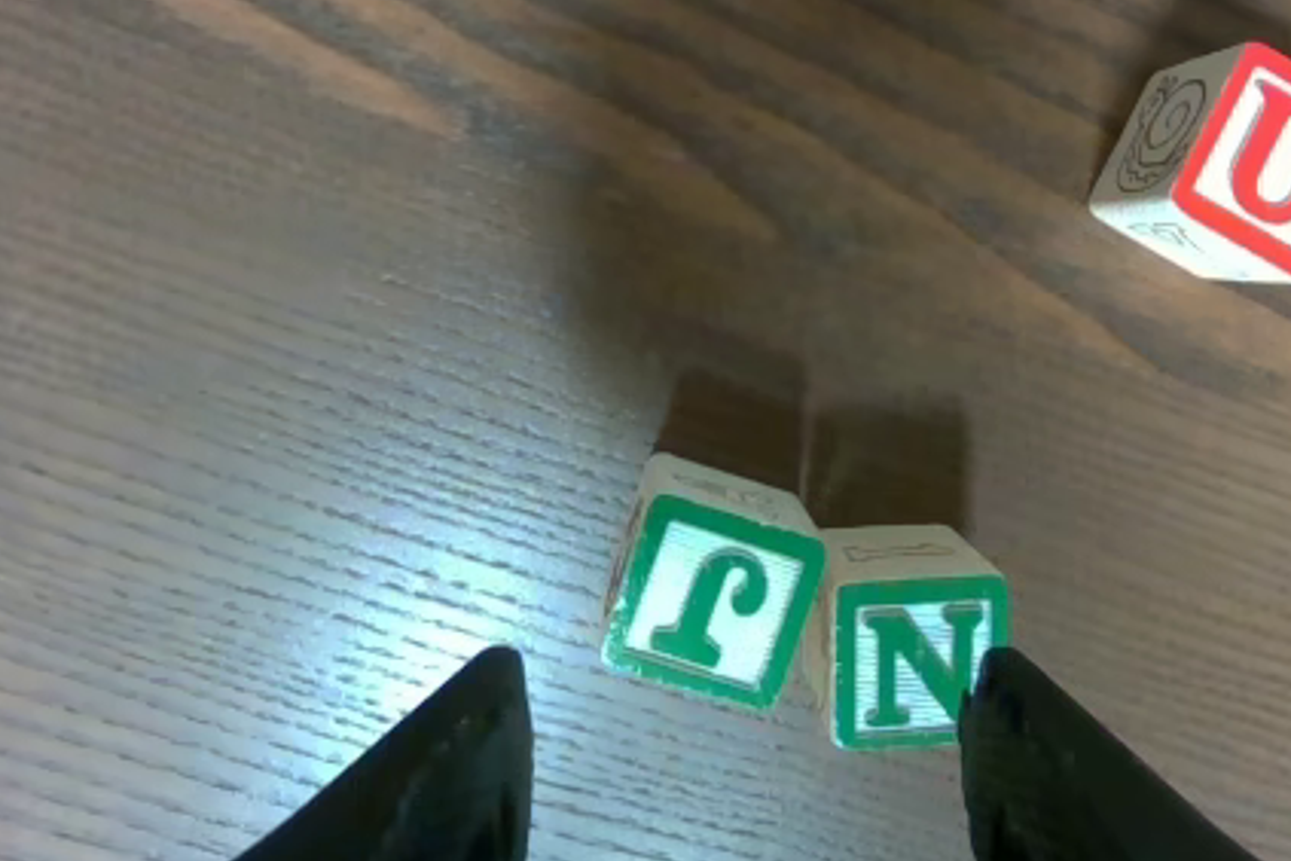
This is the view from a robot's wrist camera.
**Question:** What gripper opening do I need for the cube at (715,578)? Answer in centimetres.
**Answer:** 3.1

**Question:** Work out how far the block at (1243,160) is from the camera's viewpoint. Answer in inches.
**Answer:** 6.3

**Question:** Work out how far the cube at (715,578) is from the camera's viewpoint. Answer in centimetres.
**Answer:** 15.7

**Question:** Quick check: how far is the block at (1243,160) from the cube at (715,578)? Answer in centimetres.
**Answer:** 10.9

